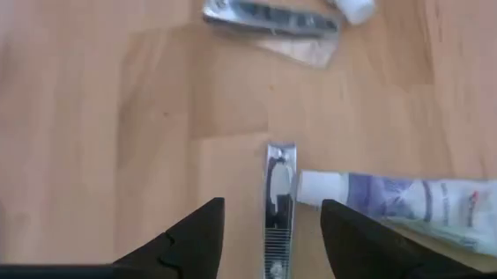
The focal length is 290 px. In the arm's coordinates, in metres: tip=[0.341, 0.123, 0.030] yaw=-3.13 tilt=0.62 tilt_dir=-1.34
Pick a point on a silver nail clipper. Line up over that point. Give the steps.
Silver nail clipper: at (278, 223)
Spot straight below the gripper: (282, 213)
Offset right in the picture ≈ -0.002 m
Offset up in the picture ≈ -0.005 m
Picture right, in the arm's axes = (cos(yaw), sin(yaw)) = (cos(-3.13), sin(-3.13)) = (-1.000, -0.012)
Picture up, in the arm's axes = (-sin(yaw), cos(yaw)) = (0.012, -1.000)
Move = offset right × picture right + offset up × picture up = -0.002 × (-1.000, -0.012) + (-0.005) × (0.012, -1.000) = (0.002, 0.005) m
New position = tip + move = (0.341, 0.123) + (0.002, 0.005) = (0.343, 0.128) m
Distance to move = √(0.002² + 0.005²) = 0.005 m
Lined up before the move (within 0.02 m)? 0.005 < 0.02, so yes
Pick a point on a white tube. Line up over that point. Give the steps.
White tube: at (412, 204)
Spot straight below the gripper: (282, 213)
Offset right in the picture ≈ 0.056 m
Offset up in the picture ≈ 0.003 m
Picture right, in the arm's axes = (cos(yaw), sin(yaw)) = (cos(-3.13), sin(-3.13)) = (-1.000, -0.012)
Picture up, in the arm's axes = (-sin(yaw), cos(yaw)) = (0.012, -1.000)
Move = offset right × picture right + offset up × picture up = 0.056 × (-1.000, -0.012) + 0.003 × (0.012, -1.000) = (-0.056, -0.004) m
New position = tip + move = (0.341, 0.123) + (-0.056, -0.004) = (0.285, 0.119) m
Distance to move = √((-0.056)² + (-0.004)²) = 0.056 m
Lined up before the move (within 0.02 m)? 0.056 ≥ 0.02, so no
